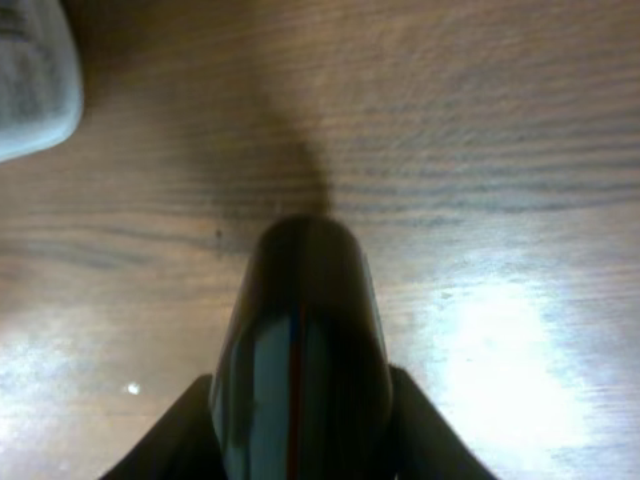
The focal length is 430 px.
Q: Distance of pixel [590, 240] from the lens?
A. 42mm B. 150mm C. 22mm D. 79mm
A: B
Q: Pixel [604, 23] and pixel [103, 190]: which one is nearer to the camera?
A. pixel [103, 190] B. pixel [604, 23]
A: B
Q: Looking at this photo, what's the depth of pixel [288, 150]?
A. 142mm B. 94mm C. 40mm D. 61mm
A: A
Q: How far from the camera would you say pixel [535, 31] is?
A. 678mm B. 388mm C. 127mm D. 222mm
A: C
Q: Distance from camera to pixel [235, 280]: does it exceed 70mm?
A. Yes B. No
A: A
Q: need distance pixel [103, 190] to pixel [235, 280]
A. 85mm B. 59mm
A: B
